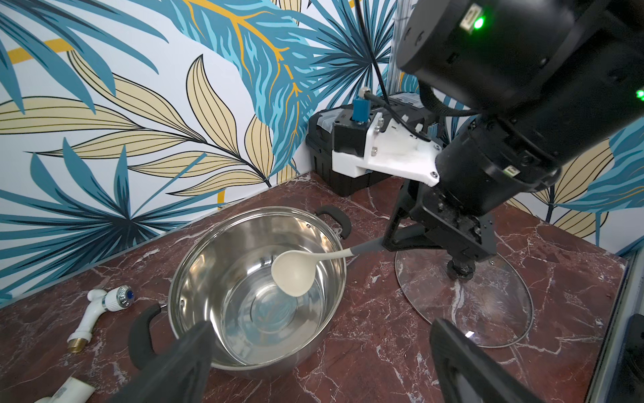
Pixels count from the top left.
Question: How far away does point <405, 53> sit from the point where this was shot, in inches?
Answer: Point <405, 53> sits about 4.8 in away.

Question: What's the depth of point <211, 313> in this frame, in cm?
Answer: Roughly 38.5 cm from the viewpoint.

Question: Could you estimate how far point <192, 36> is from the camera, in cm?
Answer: Roughly 45.6 cm from the viewpoint.

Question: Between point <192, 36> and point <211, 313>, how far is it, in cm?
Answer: Approximately 50.2 cm.

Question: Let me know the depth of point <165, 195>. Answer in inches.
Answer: 21.8 in from the camera.

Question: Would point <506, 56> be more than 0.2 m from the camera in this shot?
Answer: no

